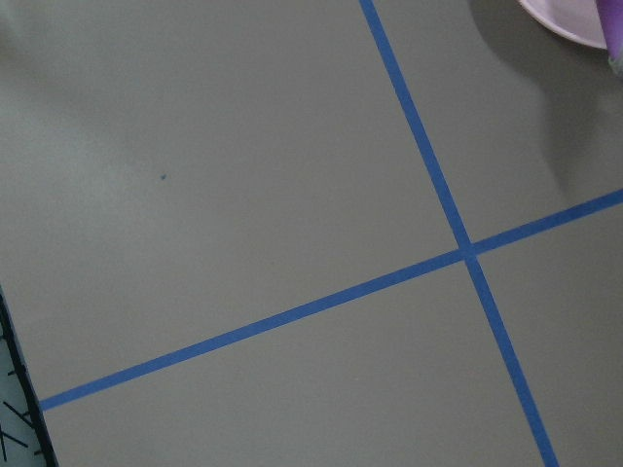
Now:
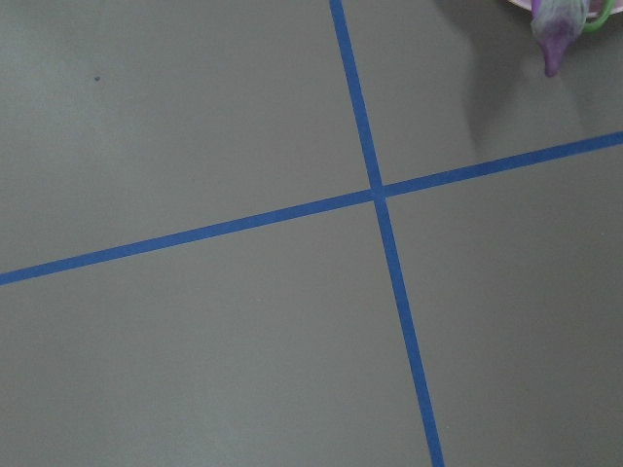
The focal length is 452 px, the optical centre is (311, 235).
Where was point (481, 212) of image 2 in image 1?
[581, 258]
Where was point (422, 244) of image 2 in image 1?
[524, 299]
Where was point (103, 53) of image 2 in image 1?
[167, 151]
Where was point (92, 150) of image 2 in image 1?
[167, 247]
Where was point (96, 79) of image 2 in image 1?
[163, 177]
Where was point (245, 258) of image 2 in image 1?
[337, 337]
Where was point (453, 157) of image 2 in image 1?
[540, 204]
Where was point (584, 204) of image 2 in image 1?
out of view
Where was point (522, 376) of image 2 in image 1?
out of view
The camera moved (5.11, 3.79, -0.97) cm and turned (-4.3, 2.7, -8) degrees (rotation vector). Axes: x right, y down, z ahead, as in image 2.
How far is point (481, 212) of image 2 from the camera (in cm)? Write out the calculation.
Same point in image 1: (581, 258)
Lens distortion: small
With the camera's turn undone = (581, 258) rotated by (4.3, -2.7, 8) degrees = (549, 259)
Shift in x = 549 − 481 = 68 px
Pixels from centre = 549 − 311 = 238 px
Depth = (focal length × move right − pixels from centre × move ahead) / shift = (452 × 5.11 − 238 × (-0.97)) / 68 = (2309.72 − (-230.86)) / 68 = 2540.58 / 68 = 37.4 cm
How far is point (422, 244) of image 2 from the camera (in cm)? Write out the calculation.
Same point in image 1: (524, 299)
Lens distortion: small
With the camera's turn undone = (524, 299) rotated by (4.3, -2.7, 8) degrees = (488, 290)
Shift in x = 488 − 422 = 66 px
Pixels from centre = 488 − 311 = 177 px
Depth = (focal length × move right − pixels from centre × move ahead) / shift = (452 × 5.11 − 177 × (-0.97)) / 66 = (2309.72 − (-171.69)) / 66 = 2481.41 / 66 = 37.6 cm
